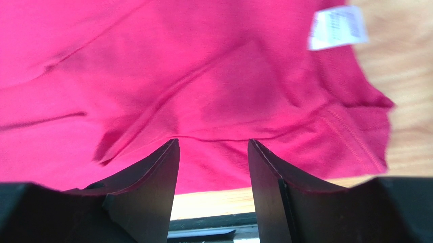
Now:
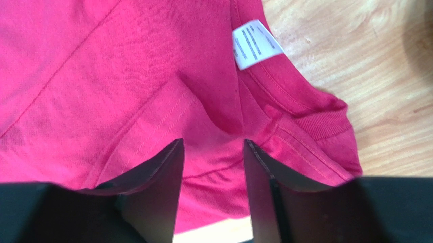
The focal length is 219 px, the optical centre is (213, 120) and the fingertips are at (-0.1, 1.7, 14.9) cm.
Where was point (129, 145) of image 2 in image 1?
[186, 96]
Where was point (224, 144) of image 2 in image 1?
[276, 115]
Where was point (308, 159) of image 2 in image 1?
[349, 143]
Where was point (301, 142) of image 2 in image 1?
[347, 127]
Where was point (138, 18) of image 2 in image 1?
out of view
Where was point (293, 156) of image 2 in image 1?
[333, 139]
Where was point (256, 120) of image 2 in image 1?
[313, 100]
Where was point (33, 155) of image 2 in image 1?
[92, 84]
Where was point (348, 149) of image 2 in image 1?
[380, 144]
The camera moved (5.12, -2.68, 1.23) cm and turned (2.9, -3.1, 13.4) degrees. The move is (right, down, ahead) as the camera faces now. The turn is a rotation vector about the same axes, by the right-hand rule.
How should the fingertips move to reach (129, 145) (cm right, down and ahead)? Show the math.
In image 1: (186, 96)
Lens distortion: small
With the camera's turn undone = (186, 96) rotated by (-2.9, 3.1, -13.4) degrees = (194, 113)
Parallax in x = 194 - 129 = 65 px
Pixels from centre = 194 - 213 = -19 px
Depth = (focal length * move right - pixels from centre * move ahead) / parallax = (219 * 5.12 - (-19) * 1.23) / 65 = (1121.28 - (-23.37)) / 65 = 1144.65 / 65 = 17.6 cm
Right of the camera = (x - centre x) * depth / focal length = (129 - 213) * 17.6 / 219 = -6.8 cm
Down from the camera = (y - centre y) * depth / focal length = (145 - 120) * 17.6 / 219 = 2.0 cm
From the fingertips = (right, down, depth) - fingertips = (-6.8, 2.0, 17.6) - (-0.1, 1.7, 14.9) = (-6.7, 0.3, 2.7) cm
Between the fingers? no
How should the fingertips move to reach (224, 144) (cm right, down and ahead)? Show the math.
In image 1: (276, 115)
Lens distortion: small
With the camera's turn undone = (276, 115) rotated by (-2.9, 3.1, -13.4) degrees = (287, 110)
Parallax in x = 287 - 224 = 63 px
Pixels from centre = 287 - 213 = 74 px
Depth = (focal length * move right - pixels from centre * move ahead) / parallax = (219 * 5.12 - 74 * 1.23) / 63 = (1121.28 - 91.02) / 63 = 1030.26 / 63 = 16.4 cm
Right of the camera = (x - centre x) * depth / focal length = (224 - 213) * 16.4 / 219 = 0.8 cm
Down from the camera = (y - centre y) * depth / focal length = (144 - 120) * 16.4 / 219 = 1.8 cm
From the fingertips = (right, down, depth) - fingertips = (0.8, 1.8, 16.4) - (-0.1, 1.7, 14.9) = (0.9, 0.1, 1.5) cm
Between the fingers? maybe
